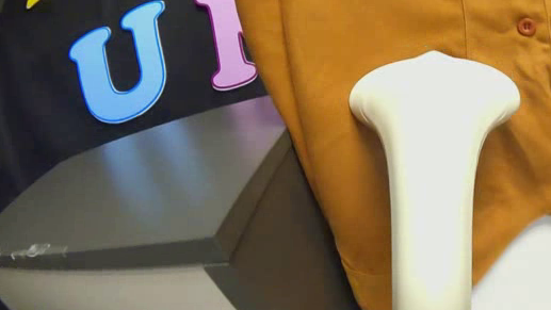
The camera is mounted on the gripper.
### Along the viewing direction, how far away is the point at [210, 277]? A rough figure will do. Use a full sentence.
The z-distance from the camera to the point at [210, 277] is 0.16 m.

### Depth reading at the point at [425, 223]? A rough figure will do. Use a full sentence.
The camera sees the point at [425, 223] at a depth of 0.12 m.

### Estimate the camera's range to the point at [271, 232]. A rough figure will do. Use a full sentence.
The distance from the camera to the point at [271, 232] is 0.20 m.

